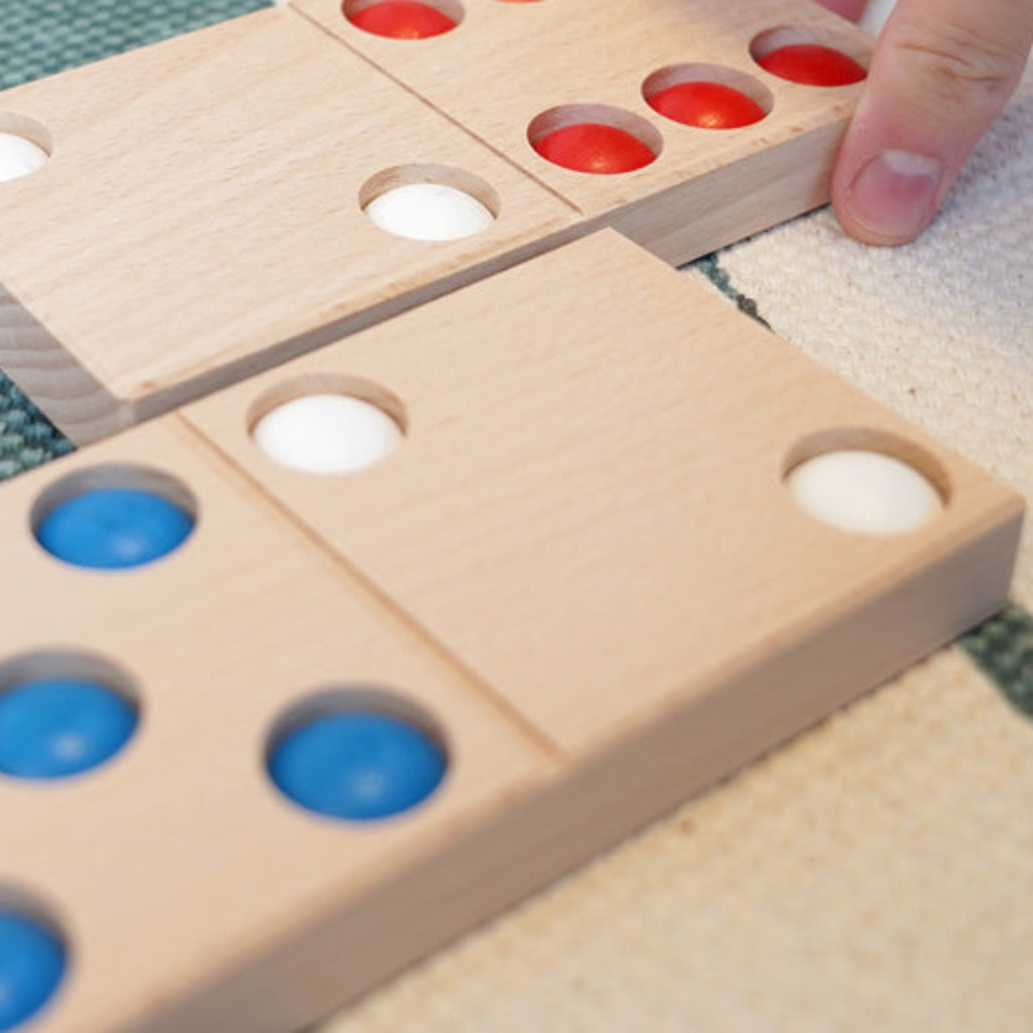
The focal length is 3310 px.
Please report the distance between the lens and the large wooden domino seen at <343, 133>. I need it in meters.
0.396 m
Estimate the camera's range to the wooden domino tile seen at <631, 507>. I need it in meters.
0.342 m
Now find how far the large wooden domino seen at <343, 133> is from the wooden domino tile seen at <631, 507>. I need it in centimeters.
7.3 cm
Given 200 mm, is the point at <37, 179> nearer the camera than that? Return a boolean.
false
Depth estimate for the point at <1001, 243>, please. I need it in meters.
0.405 m
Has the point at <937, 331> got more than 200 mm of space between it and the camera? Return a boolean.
true
